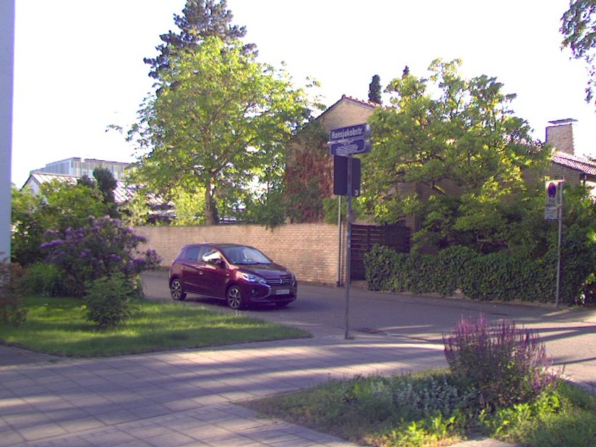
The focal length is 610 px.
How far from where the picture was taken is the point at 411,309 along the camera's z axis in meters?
14.8

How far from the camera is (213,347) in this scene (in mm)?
8199

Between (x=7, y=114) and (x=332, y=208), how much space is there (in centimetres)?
1215

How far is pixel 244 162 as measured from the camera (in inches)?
1047

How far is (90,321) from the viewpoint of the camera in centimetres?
880

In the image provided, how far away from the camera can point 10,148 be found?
11.6 metres

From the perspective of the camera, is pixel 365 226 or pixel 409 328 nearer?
pixel 409 328

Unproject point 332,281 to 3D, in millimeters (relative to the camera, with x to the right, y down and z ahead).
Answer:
(1178, 1926, 21228)

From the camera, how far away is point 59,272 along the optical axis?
1062 centimetres

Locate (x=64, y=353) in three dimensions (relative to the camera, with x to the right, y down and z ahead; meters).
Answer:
(-2.76, 1.48, 7.18)

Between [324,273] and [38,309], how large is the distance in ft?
41.8

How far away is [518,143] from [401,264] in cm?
477

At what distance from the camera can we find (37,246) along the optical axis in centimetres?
1355

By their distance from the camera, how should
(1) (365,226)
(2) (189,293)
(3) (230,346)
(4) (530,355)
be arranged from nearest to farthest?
(3) (230,346) → (4) (530,355) → (2) (189,293) → (1) (365,226)

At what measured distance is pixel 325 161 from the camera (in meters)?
27.0

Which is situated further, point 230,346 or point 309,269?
point 309,269

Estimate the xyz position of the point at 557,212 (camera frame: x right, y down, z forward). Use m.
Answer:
(6.26, -0.25, 14.90)

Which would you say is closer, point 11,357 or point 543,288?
point 11,357

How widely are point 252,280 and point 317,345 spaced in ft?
19.5

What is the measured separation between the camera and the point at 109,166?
36846 millimetres

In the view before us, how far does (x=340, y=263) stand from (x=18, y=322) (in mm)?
13410

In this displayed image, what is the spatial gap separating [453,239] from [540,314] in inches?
227

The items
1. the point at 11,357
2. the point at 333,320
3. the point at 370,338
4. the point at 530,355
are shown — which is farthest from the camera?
the point at 333,320
